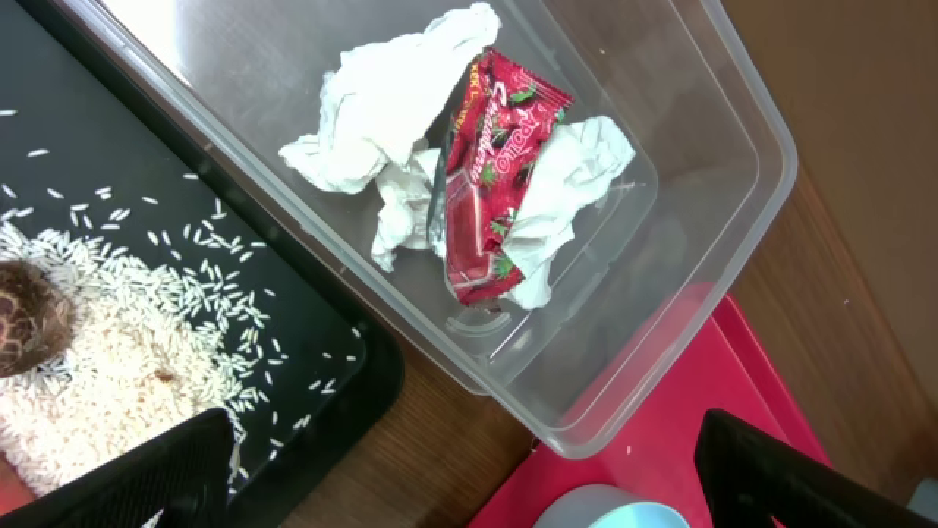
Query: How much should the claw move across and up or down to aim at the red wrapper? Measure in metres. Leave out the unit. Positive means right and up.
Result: +0.012, +0.014
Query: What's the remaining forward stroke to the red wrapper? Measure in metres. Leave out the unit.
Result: 0.166
